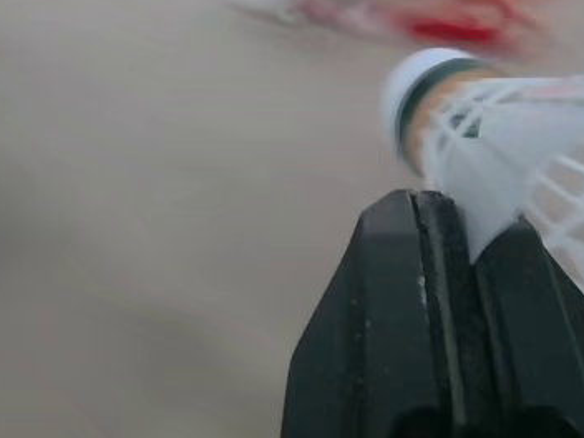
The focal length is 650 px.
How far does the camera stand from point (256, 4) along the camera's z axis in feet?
1.271

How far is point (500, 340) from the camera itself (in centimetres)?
6.2

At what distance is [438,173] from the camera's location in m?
0.089

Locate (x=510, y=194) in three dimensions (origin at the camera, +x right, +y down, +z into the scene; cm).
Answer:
(2.6, -0.3, 7.6)

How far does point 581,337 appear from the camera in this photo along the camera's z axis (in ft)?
0.207

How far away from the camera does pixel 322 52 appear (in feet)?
1.124

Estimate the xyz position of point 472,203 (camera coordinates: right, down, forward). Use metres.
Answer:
(0.022, -0.002, 0.078)

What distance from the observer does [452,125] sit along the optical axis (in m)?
0.094

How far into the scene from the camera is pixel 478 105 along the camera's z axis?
0.095 metres

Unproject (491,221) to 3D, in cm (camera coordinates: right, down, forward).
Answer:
(2.3, 0.0, 7.4)

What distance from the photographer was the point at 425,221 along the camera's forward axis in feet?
0.253

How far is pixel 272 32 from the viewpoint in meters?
0.378
